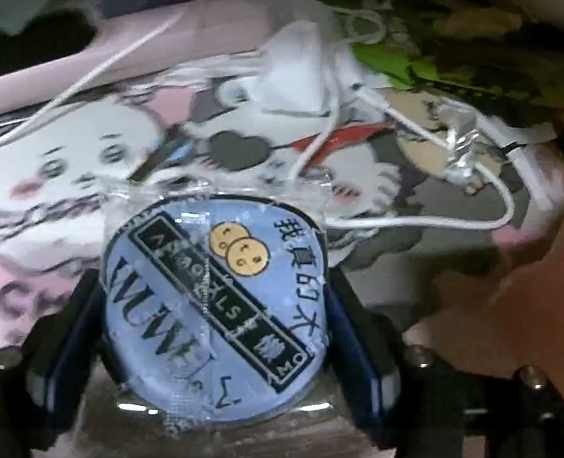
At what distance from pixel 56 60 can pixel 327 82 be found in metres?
0.152

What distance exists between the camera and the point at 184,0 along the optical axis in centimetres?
21.5

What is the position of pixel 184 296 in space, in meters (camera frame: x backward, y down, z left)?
(-0.098, 0.017, 0.023)

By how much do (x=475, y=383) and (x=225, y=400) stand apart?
0.060 meters

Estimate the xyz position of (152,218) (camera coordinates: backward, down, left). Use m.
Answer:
(-0.104, -0.002, 0.034)

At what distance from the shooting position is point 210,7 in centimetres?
21.7

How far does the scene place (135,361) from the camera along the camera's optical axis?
0.094 m

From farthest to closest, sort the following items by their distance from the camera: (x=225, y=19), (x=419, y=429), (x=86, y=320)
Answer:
1. (x=225, y=19)
2. (x=86, y=320)
3. (x=419, y=429)

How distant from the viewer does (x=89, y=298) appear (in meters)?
0.097

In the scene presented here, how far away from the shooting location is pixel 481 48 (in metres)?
0.245

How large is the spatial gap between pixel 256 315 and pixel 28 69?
0.189 metres

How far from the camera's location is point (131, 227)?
10.3 cm

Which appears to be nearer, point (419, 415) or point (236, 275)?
point (419, 415)

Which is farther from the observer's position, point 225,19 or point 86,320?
point 225,19

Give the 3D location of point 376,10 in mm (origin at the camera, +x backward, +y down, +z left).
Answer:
(-251, -146, -70)

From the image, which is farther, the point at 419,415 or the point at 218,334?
the point at 218,334

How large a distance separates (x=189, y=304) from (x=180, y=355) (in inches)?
0.51

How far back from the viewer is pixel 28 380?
69 mm

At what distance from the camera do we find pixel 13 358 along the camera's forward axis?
7.2 cm

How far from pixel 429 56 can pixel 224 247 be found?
0.210 metres

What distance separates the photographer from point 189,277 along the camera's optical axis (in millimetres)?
100

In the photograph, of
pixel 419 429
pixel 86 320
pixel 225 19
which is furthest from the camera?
pixel 225 19

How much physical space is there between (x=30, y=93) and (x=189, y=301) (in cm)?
17.2
